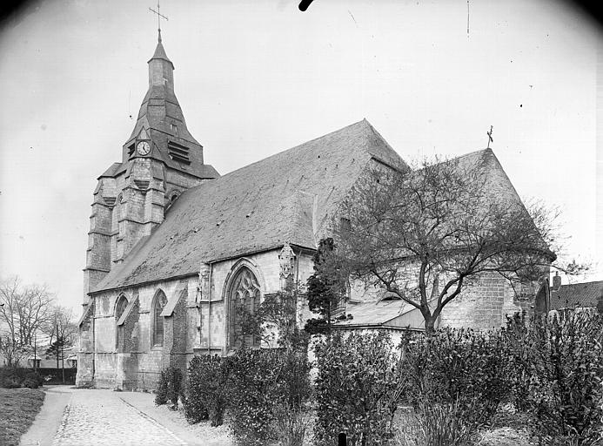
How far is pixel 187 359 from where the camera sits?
22.8 m

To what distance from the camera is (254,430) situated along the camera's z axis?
893cm

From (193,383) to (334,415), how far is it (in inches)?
285

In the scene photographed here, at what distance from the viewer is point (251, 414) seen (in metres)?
9.02

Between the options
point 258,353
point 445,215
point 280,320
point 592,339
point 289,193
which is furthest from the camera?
point 289,193

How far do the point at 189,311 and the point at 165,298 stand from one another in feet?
8.26

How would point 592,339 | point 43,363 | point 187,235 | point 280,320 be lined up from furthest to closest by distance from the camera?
point 43,363, point 187,235, point 280,320, point 592,339

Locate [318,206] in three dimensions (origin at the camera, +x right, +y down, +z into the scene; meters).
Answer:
(0.77, -0.71, 21.27)

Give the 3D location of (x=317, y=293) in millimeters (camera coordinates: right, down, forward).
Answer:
(513, 2296, 15727)

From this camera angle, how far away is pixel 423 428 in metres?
6.80

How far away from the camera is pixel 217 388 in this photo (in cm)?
1218

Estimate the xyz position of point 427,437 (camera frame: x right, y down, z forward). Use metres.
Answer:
(1.75, 2.98, 6.67)

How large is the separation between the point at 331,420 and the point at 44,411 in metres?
12.6

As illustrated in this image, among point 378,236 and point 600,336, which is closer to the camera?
point 600,336

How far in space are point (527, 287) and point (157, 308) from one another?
713 inches

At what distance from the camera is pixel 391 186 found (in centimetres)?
1398

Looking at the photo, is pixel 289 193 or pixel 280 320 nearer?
pixel 280 320

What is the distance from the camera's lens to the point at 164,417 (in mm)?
14188

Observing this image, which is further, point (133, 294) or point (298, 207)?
point (133, 294)

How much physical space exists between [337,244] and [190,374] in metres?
6.11

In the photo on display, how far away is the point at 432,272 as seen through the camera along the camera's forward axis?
15.0 m

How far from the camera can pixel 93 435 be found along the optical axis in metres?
11.0

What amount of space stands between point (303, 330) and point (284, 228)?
5165 millimetres
